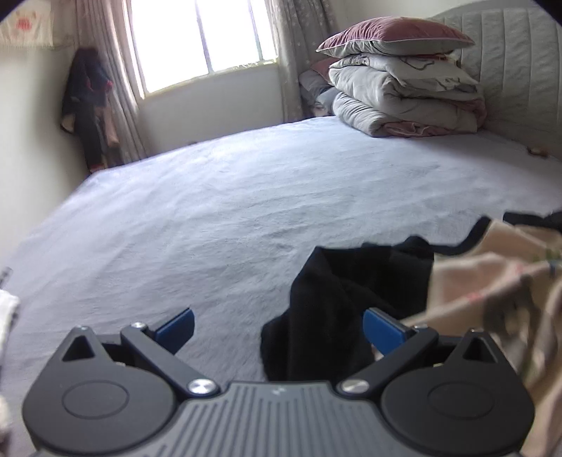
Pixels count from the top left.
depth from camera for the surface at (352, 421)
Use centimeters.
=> roughly 4.6cm
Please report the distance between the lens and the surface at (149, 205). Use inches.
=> roughly 24.3in
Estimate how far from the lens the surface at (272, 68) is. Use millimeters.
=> roughly 2007mm
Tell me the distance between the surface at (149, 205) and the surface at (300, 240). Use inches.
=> roughly 18.3in
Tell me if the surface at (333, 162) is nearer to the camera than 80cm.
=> yes
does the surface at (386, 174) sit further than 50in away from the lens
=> no
